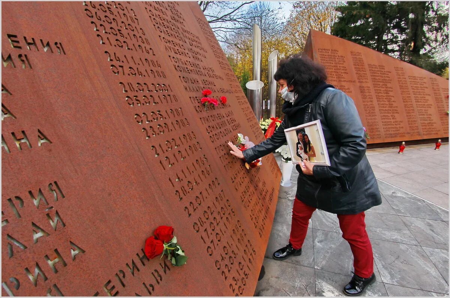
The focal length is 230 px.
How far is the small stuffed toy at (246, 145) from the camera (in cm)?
237.9
